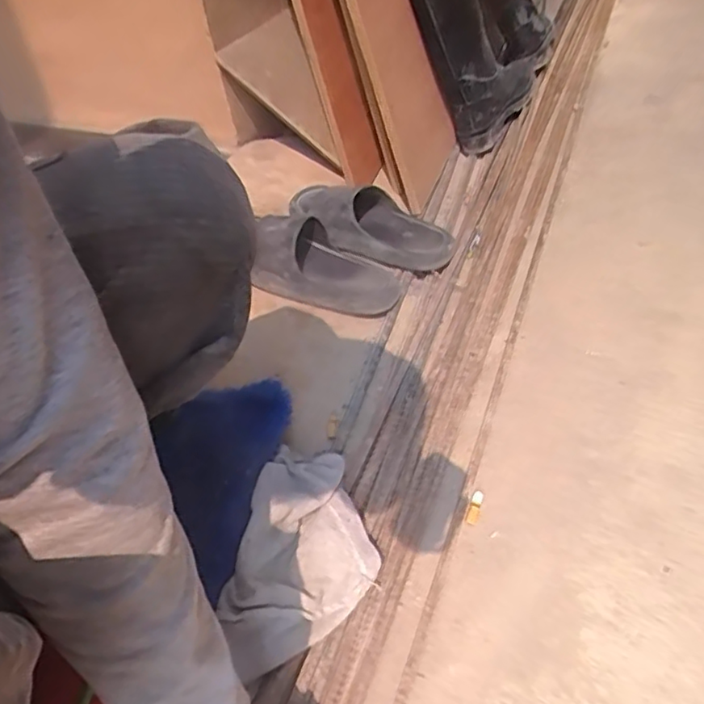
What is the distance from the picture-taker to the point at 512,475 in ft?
2.09

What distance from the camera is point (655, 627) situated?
1.745 ft

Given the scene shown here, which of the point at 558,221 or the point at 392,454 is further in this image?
the point at 558,221

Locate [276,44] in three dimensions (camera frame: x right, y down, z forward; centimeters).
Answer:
(-13.9, -56.8, 111.2)

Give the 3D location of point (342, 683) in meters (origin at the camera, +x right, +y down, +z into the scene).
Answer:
(-0.008, 0.276, 0.502)

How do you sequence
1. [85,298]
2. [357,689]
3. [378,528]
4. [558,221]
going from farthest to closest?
[558,221] > [378,528] > [357,689] > [85,298]

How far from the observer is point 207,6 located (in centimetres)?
93.4

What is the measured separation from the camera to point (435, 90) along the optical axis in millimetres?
1016

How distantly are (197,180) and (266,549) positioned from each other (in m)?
0.33

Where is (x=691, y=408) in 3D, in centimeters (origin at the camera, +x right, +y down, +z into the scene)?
(38.0, 6.4, 67.5)

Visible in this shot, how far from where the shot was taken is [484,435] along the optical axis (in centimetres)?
67.4

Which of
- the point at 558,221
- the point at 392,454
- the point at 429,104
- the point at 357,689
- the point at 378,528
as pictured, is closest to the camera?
the point at 357,689

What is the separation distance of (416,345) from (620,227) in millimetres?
417

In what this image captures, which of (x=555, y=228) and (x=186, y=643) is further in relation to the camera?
(x=555, y=228)

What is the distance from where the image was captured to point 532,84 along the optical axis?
4.006ft

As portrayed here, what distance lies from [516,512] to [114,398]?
1.469 feet

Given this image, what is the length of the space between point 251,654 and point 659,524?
402mm

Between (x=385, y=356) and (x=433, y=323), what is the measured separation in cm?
7.7

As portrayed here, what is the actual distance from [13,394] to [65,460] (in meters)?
0.05

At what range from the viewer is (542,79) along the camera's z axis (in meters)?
1.24

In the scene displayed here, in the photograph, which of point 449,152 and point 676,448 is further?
point 449,152

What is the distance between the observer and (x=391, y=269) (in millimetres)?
856

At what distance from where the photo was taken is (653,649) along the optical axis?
520mm
